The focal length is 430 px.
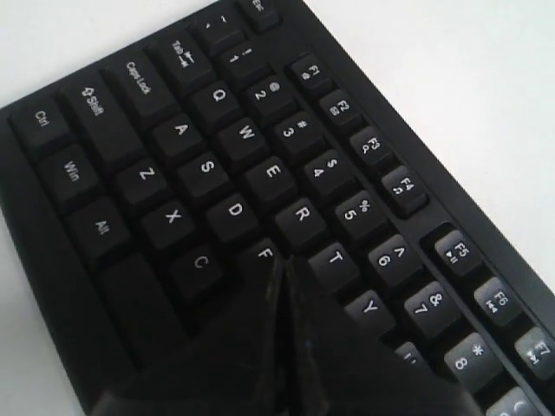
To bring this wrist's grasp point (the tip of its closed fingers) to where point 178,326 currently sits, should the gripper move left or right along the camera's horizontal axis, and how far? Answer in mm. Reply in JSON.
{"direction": "left", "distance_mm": 33}

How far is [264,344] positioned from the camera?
0.07 meters

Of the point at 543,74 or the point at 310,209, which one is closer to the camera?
the point at 310,209

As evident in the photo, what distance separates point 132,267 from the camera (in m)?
0.14

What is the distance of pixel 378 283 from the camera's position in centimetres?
14.1

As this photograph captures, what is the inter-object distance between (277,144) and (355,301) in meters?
0.06

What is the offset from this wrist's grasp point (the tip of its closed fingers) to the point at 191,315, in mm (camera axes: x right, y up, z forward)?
(-29, -6, 17)

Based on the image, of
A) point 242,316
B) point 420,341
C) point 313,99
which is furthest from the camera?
point 313,99

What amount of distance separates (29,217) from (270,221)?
0.08 m

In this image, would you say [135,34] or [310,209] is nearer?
[310,209]

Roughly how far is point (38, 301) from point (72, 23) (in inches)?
4.80

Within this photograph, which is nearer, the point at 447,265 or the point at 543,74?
the point at 447,265

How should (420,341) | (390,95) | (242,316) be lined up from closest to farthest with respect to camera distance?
(242,316), (420,341), (390,95)

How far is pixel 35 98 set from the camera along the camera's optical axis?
16.4 cm

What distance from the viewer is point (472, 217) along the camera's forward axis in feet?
0.49

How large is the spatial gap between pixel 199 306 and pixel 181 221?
29mm

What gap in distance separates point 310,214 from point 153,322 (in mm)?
62

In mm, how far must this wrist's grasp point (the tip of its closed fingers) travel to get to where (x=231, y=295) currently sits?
25

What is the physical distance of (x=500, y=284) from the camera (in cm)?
14.0

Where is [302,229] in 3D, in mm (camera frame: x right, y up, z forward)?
(9, -13, 145)

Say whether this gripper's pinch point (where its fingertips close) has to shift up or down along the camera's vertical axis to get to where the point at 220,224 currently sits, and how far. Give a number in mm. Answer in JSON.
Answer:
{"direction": "up", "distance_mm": 22}

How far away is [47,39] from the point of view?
0.621 feet

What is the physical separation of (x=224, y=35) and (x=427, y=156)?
0.09m

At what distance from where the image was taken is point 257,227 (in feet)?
0.48

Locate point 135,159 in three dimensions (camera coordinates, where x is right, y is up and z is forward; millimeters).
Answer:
(-51, 11, 154)

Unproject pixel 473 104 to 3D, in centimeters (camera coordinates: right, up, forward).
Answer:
(8.7, 3.8, 19.0)

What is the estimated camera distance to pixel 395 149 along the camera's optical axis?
0.16 meters
